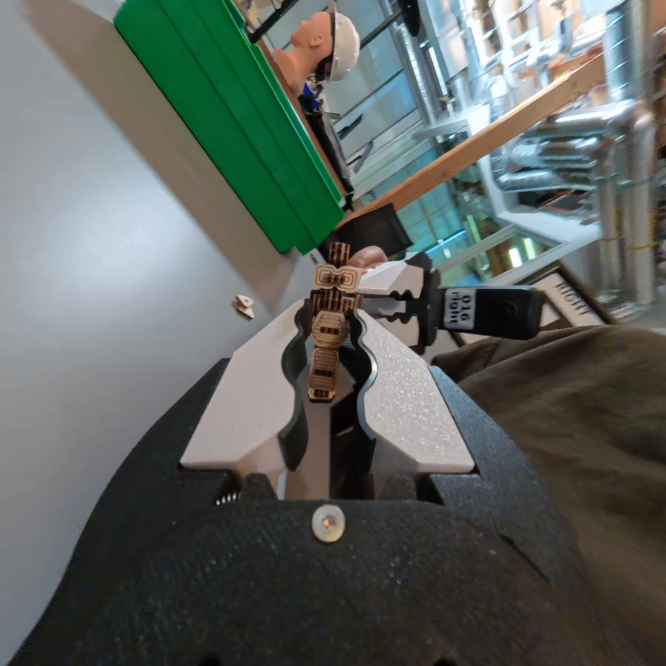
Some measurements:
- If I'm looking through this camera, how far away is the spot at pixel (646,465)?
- 8.1 inches.
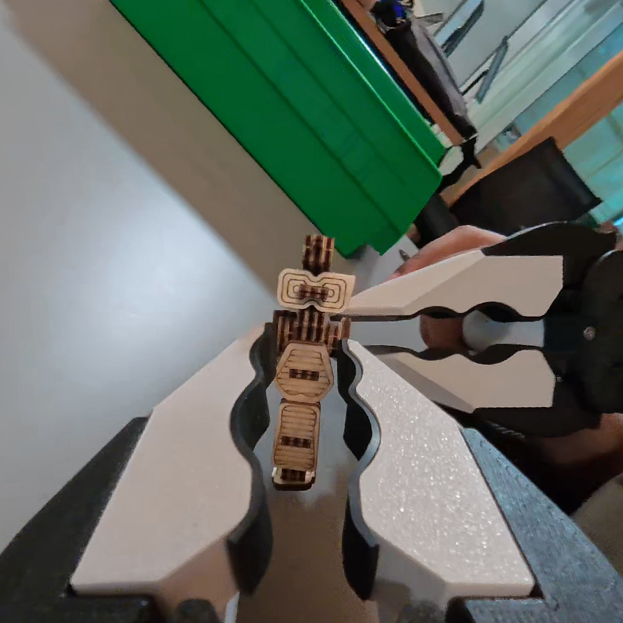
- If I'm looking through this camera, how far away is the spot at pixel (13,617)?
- 2.1 inches.
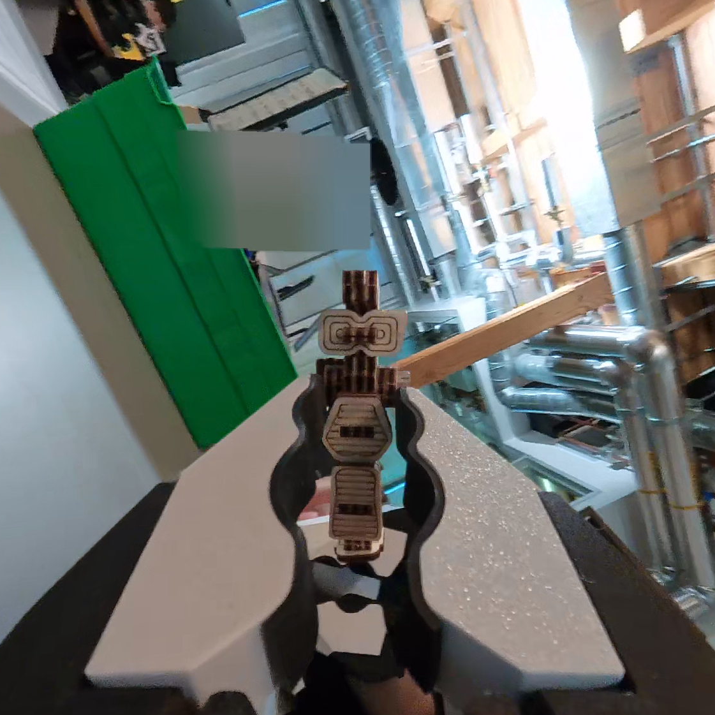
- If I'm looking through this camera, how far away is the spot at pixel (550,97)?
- 110.8 inches.
